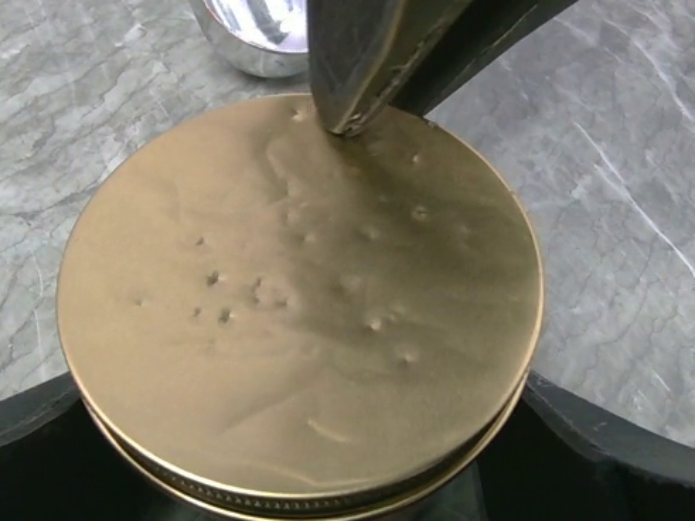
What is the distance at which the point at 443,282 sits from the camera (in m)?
0.09

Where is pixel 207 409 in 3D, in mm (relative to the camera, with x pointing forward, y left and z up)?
(80, 21, -22)

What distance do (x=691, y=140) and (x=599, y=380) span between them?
0.384 feet

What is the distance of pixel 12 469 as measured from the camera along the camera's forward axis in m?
0.07

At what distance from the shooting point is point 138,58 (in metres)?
0.23

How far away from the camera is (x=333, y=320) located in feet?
0.29

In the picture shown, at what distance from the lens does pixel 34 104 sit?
0.678 ft

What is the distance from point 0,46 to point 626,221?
0.820ft

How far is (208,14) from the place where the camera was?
0.19 m

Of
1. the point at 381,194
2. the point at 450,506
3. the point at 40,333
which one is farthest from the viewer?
the point at 40,333

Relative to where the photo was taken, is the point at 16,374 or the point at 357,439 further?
the point at 16,374

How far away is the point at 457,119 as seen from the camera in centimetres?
21.4

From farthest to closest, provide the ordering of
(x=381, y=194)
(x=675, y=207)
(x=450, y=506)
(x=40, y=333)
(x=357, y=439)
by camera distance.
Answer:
(x=675, y=207), (x=40, y=333), (x=450, y=506), (x=381, y=194), (x=357, y=439)

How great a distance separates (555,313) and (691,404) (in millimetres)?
44

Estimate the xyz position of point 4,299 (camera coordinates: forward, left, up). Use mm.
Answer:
(160, 100, -11)

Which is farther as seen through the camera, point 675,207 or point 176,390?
point 675,207

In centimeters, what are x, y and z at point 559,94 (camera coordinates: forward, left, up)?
(22.7, -8.6, 6.7)

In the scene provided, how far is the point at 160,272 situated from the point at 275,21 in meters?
0.16

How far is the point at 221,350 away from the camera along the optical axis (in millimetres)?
85

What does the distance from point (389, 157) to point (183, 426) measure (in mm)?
62

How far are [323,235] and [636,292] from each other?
12.2cm

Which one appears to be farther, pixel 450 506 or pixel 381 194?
pixel 450 506

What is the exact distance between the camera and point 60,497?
8.7 centimetres
